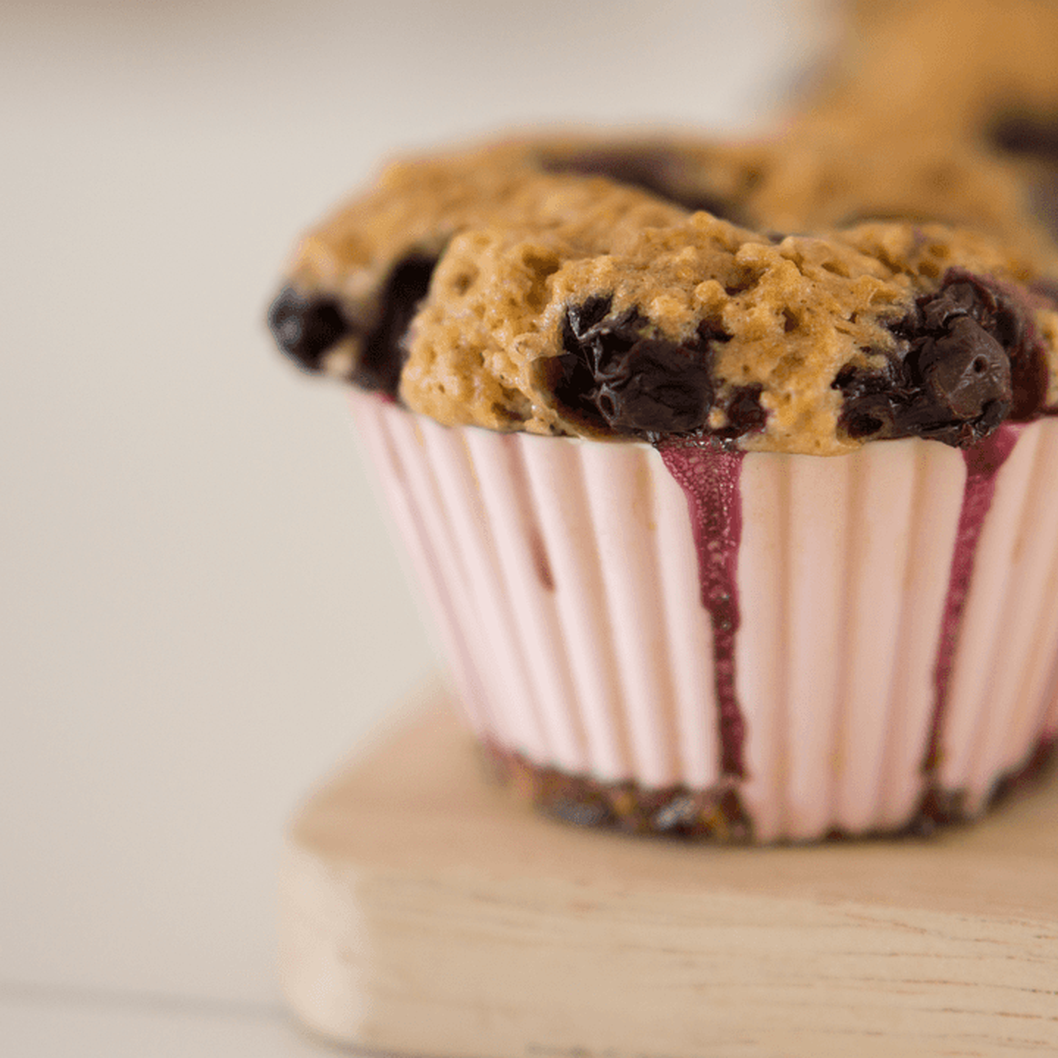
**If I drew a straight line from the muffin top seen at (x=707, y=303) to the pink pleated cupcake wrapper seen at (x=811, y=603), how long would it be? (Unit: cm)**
2.8 cm

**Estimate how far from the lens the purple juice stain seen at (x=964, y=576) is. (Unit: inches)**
7.2 in

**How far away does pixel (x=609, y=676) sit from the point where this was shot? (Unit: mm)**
187 mm

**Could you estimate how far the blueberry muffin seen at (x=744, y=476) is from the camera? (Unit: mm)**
171 mm

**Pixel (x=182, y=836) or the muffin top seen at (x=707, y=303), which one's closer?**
the muffin top seen at (x=707, y=303)

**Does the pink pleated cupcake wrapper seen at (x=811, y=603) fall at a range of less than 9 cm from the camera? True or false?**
false

